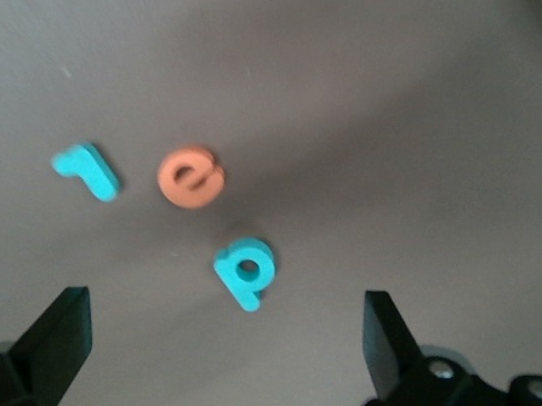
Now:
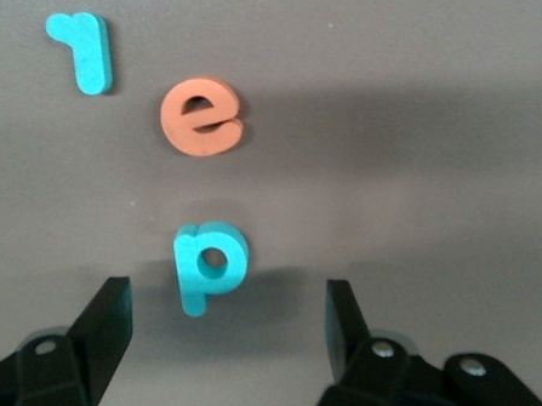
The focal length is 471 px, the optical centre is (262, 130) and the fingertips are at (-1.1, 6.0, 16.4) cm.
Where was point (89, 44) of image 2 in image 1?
[89, 167]
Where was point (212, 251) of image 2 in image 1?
[244, 262]
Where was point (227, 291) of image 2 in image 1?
[267, 284]
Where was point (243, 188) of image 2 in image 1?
[245, 210]
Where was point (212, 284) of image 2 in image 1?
[255, 283]
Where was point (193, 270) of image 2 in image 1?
[236, 280]
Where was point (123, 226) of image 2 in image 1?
[173, 271]
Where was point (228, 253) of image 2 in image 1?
[256, 259]
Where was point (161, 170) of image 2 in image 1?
[182, 223]
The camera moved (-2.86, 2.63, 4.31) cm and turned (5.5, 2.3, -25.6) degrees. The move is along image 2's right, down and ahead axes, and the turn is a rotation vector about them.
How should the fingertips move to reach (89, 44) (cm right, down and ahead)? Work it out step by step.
Match in image 1: (89, 167)
Lens distortion: small
Corrected for the turn = (89, 167) rotated by (-5.5, -2.3, 25.6) degrees = (58, 128)
Shift in y = 128 - 44 = 84 px
Pixels from centre = 128 - 130 = -2 px
Depth = (focal length · move down - pixels from centre · move ahead) / shift = (471 · 2.63 - (-2) · 4.31) / 84 = (1238.73 - (-8.62)) / 84 = 1247.35 / 84 = 14.8 cm
Right of the camera = (x - centre x) · depth / focal length = (89 - 262) · 14.8 / 471 = -5.4 cm
Down from the camera = (y - centre y) · depth / focal length = (44 - 130) · 14.8 / 471 = -2.7 cm
Offset = (right, down, depth) - fingertips = (-5.4, -2.7, 14.8) - (-1.1, 6.0, 16.4) = (-4.3, -8.7, -1.6) cm
Would closing now pinch that exact spot? no
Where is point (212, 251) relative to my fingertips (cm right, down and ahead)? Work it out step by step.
Match in image 1: (244, 262)
Lens distortion: small
Corrected for the turn = (244, 262) rotated by (-5.5, -2.3, 25.6) degrees = (157, 286)
Shift in x = 157 - 212 = -55 px
Pixels from centre = 157 - 262 = -105 px
Depth = (focal length · move right - pixels from centre · move ahead) / shift = (471 · (-2.86) - (-105) · 4.31) / (-55) = (-1347.06 - (-452.55)) / (-55) = -894.51 / (-55) = 16.3 cm
Right of the camera = (x - centre x) · depth / focal length = (212 - 262) · 16.3 / 471 = -1.7 cm
Down from the camera = (y - centre y) · depth / focal length = (251 - 130) · 16.3 / 471 = 4.2 cm
Offset = (right, down, depth) - fingertips = (-1.7, 4.2, 16.3) - (-1.1, 6.0, 16.4) = (-0.6, -1.8, -0.1) cm
Would closing now pinch that exact spot? maybe
